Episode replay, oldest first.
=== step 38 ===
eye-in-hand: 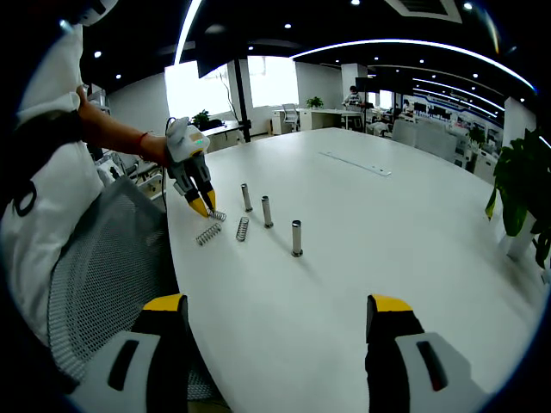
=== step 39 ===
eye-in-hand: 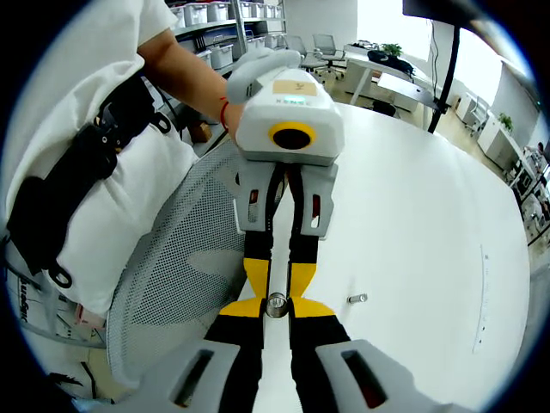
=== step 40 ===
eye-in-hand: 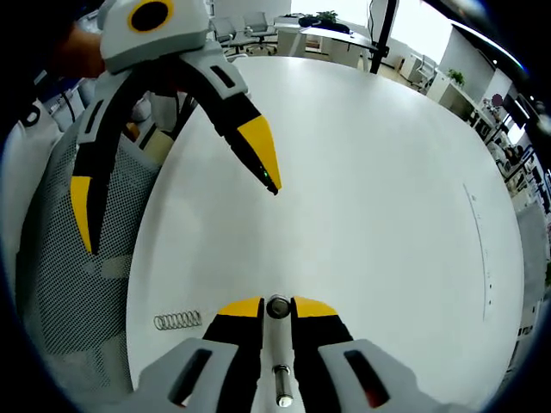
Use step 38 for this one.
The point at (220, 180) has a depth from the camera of 0.536 meters.
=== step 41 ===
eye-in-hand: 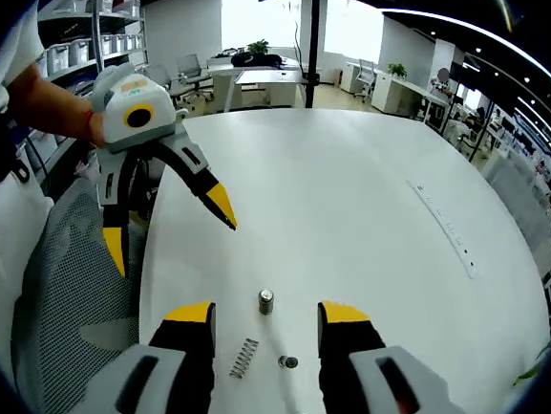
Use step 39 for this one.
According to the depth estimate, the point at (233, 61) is 1.398 meters from the camera.
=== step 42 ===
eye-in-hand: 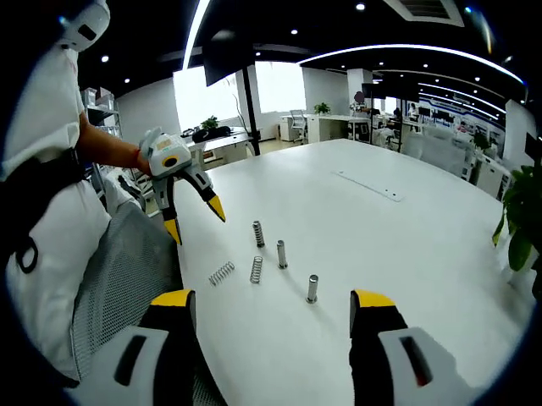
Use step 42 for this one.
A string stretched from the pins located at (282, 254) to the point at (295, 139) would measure 4.977 meters.
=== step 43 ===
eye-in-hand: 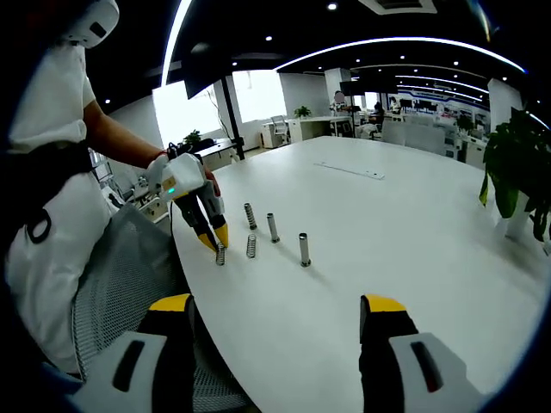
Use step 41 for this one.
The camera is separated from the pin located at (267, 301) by 0.190 meters.
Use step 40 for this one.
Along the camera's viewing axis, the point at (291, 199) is 0.203 meters out.
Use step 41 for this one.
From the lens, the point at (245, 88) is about 3.675 meters away.
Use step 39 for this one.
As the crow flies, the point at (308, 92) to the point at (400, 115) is 2.928 meters.
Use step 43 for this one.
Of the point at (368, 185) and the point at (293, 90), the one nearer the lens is the point at (368, 185).
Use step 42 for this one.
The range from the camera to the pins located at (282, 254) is 0.291 meters.
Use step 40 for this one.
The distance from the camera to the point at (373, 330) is 0.144 meters.
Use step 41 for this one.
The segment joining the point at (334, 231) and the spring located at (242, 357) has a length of 0.229 meters.
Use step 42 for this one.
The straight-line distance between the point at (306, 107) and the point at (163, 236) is 5.884 meters.
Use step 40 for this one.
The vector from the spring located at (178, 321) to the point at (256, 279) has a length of 0.096 meters.
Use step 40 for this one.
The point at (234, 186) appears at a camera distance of 0.209 meters.
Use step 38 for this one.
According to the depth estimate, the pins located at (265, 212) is 0.310 meters from the camera.
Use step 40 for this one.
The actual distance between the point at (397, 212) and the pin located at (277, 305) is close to 0.191 meters.
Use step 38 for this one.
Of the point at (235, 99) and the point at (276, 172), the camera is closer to the point at (276, 172).
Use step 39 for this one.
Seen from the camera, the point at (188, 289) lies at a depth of 0.237 meters.
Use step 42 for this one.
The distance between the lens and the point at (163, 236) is 0.377 meters.
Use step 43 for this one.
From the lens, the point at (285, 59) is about 3.743 meters away.
